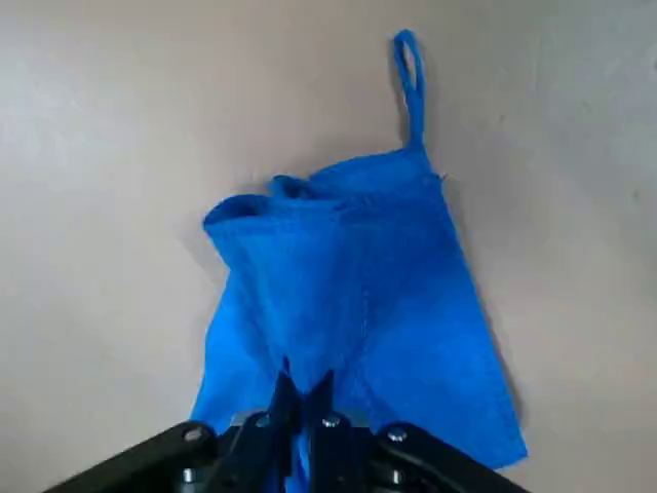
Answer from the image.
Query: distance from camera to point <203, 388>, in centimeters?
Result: 16 cm.
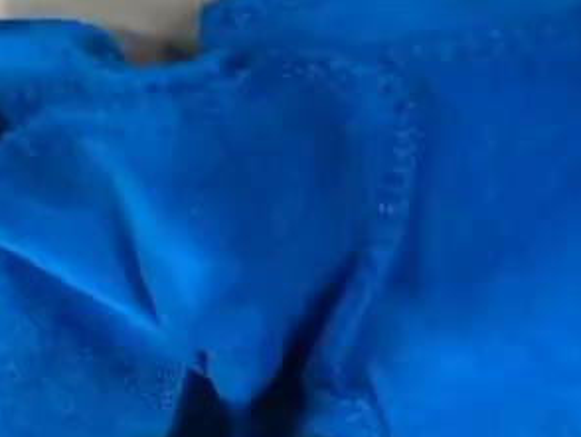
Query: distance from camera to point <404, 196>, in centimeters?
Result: 14 cm.
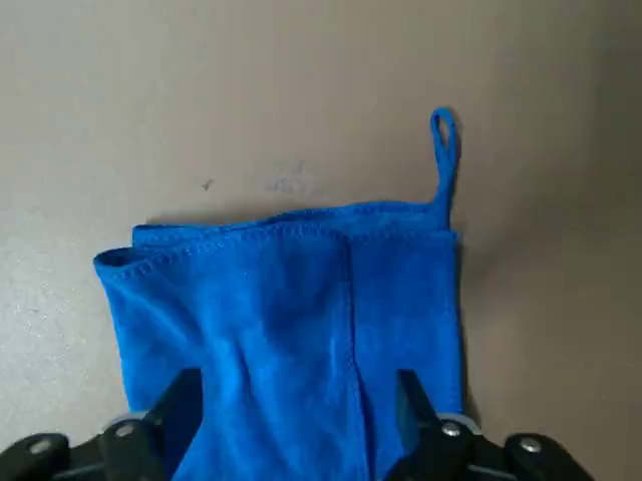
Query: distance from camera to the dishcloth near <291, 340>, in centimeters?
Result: 19 cm.
